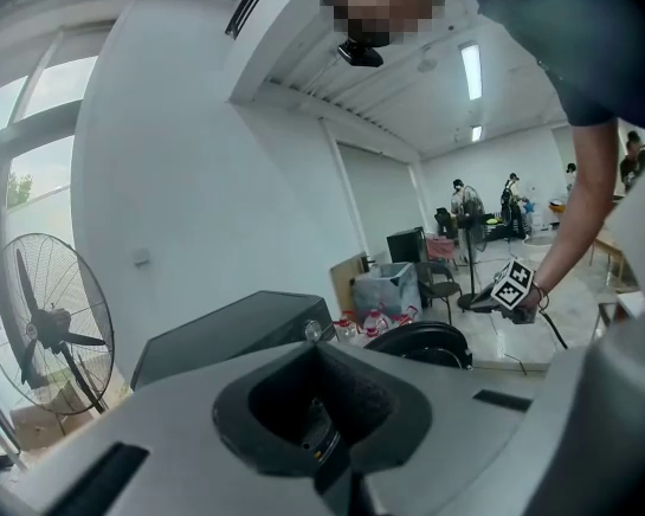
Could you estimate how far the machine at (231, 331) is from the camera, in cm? approximately 49.8 cm
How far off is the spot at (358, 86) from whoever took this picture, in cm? approximately 163.1 cm
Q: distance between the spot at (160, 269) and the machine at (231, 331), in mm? approximately 736 mm
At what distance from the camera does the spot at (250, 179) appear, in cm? approximately 123.5 cm
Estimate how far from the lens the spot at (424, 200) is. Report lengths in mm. approximately 4554 mm
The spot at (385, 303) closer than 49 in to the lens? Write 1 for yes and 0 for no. 0
